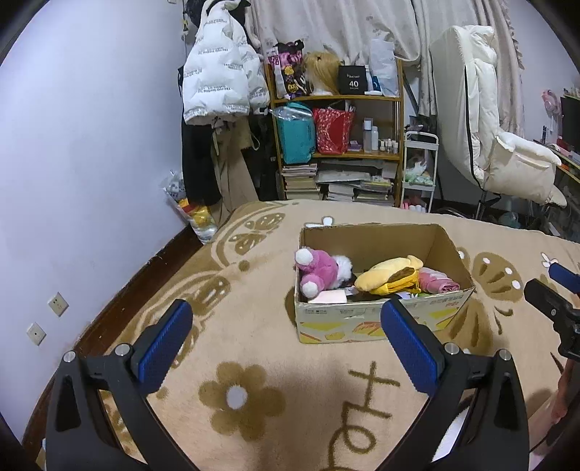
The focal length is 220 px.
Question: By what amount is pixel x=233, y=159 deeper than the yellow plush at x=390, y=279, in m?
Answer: 0.862 m

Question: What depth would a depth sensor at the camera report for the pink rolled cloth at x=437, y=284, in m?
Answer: 0.256 m

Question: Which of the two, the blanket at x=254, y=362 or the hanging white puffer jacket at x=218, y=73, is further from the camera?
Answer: the hanging white puffer jacket

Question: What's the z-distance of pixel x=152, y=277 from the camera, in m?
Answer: 1.110 m

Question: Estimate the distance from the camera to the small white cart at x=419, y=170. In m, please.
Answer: 1.043 m

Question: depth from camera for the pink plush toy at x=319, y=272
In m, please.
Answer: 0.283 m

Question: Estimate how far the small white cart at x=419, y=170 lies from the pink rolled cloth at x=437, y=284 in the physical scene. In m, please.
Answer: 1.036 m

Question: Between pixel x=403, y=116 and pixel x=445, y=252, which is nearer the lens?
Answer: pixel x=445, y=252

